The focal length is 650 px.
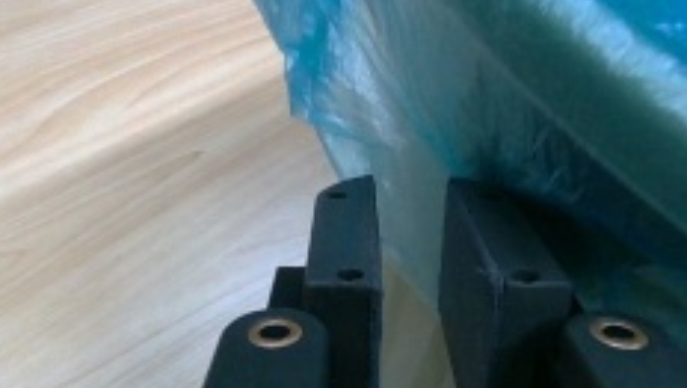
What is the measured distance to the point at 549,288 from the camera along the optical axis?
0.249ft

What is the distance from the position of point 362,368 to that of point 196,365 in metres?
0.180

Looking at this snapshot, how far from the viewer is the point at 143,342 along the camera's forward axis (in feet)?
0.808

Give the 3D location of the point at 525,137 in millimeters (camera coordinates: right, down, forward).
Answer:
(27, -8, 94)

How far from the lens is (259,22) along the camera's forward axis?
0.394 meters

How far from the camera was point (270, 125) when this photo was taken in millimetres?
336

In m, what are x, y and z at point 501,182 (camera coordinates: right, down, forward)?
(0.025, -0.002, 0.103)

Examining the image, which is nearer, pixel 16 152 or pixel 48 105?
pixel 16 152

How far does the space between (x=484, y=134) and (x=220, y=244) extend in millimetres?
198

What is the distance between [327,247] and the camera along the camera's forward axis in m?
0.086

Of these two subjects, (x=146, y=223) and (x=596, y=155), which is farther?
(x=146, y=223)

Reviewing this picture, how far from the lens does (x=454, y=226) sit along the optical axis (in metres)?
0.099

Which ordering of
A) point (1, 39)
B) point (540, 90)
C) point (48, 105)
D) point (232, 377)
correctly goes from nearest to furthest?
point (232, 377) < point (540, 90) < point (48, 105) < point (1, 39)

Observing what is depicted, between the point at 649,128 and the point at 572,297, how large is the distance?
22 millimetres

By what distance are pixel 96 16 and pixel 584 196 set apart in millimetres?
348

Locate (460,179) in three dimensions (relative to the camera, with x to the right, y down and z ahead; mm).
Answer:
(20, -2, 110)

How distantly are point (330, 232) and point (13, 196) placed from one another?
237 mm

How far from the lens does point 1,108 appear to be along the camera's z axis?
1.029 feet

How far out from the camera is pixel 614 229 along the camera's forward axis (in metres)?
0.089

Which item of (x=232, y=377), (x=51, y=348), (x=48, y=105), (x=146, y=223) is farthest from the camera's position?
(x=48, y=105)

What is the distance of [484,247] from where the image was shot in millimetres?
85

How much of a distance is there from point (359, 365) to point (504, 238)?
0.086 ft

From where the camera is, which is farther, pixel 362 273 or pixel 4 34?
pixel 4 34
